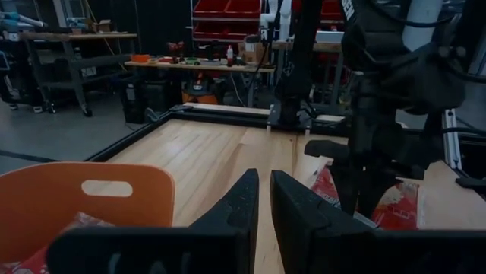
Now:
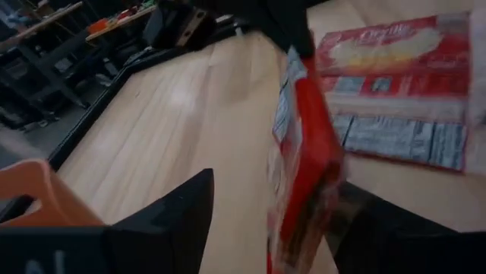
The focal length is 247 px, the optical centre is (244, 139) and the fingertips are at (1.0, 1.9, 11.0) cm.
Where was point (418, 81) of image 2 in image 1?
[385, 220]
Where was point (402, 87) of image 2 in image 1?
[376, 220]
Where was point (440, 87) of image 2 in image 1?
[398, 227]
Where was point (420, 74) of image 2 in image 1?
[387, 216]
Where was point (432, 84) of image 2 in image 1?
[392, 225]
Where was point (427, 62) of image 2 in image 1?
[392, 210]
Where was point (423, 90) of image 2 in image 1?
[386, 226]
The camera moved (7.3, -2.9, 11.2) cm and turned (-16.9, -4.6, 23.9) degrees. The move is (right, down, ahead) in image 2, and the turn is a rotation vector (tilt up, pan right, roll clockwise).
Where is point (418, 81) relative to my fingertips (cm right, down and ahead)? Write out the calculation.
In image 1: (385, 220)
Lens distortion: small
With the camera's turn undone = (385, 220) rotated by (16.9, 4.6, -23.9) degrees = (416, 79)
Parallax in x = 416 − 418 = -2 px, too small to triangulate
Depth ≈ 24.0 cm
Right of the camera ≈ 17.1 cm
Down from the camera ≈ -5.7 cm
From the fingertips = (right, down, depth) − fingertips = (17.1, -5.7, 24.0) − (1.0, 1.9, 11.0) = (16.1, -7.6, 13.0) cm
Between the fingers? no
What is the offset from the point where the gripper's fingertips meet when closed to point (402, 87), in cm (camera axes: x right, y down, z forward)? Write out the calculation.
In image 1: (376, 220)
Lens distortion: small
With the camera's turn undone = (376, 220) rotated by (16.9, 4.6, -23.9) degrees = (407, 83)
Parallax in x = 407 − 402 = 5 px, too small to triangulate
Depth ≈ 24.3 cm
Right of the camera ≈ 15.7 cm
Down from the camera ≈ -5.1 cm
From the fingertips = (right, down, depth) − fingertips = (15.7, -5.1, 24.3) − (1.0, 1.9, 11.0) = (14.7, -7.0, 13.3) cm
Between the fingers? no
